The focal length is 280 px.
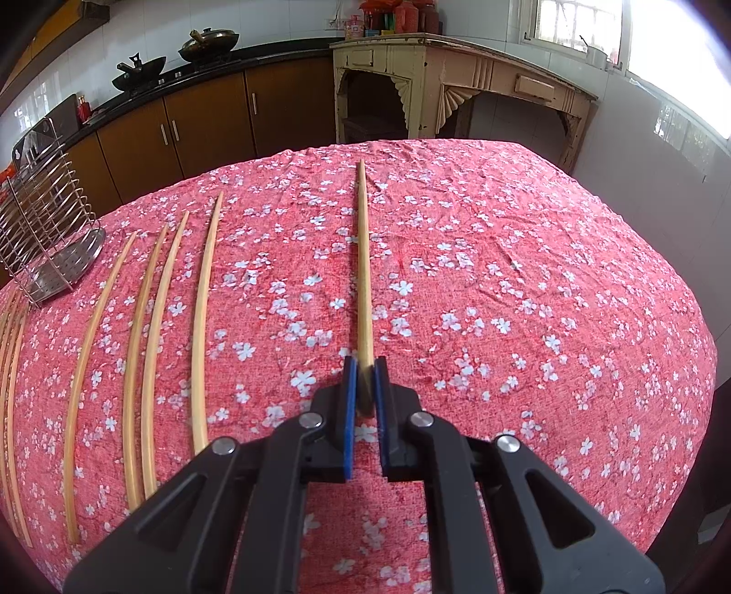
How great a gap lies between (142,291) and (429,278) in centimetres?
19.7

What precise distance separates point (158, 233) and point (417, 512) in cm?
27.3

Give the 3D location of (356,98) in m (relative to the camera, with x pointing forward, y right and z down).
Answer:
(1.009, -0.037, -0.881)

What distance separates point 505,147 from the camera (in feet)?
1.22

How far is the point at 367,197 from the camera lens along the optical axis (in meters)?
0.23

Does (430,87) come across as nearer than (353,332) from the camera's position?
No

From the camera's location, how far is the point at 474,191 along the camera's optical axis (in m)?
0.25

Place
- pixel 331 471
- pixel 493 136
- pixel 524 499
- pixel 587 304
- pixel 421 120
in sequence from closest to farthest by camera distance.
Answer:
pixel 524 499, pixel 331 471, pixel 587 304, pixel 421 120, pixel 493 136

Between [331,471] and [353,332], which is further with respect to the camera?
[353,332]

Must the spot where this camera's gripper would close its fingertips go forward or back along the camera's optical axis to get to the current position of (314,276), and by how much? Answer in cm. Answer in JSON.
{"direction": "forward", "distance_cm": 3.7}

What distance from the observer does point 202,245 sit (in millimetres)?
187

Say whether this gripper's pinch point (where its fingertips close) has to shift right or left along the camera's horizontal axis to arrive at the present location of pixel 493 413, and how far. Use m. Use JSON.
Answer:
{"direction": "right", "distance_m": 0.058}

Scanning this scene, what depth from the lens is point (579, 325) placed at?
0.15 meters

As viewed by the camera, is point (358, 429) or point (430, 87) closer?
point (358, 429)

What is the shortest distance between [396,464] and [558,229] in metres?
0.26

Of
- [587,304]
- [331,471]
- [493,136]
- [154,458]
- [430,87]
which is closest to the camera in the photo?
[331,471]

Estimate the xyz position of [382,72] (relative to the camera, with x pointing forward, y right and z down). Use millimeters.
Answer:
(583, 48, -613)

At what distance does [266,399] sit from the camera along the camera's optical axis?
116 mm

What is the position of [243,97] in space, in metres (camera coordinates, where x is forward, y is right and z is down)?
(0.891, -0.515, -0.857)

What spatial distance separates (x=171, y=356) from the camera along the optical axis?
0.412 feet

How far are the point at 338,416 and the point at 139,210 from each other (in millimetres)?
310

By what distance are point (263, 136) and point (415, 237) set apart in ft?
4.01

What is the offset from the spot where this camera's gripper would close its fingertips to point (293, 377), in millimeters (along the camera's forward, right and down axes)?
(-5, -34, 0)

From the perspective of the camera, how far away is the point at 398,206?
0.22 m

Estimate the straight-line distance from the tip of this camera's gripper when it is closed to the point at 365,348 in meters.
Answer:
0.01

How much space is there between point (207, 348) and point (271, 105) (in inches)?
49.38

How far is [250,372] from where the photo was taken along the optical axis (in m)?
0.12
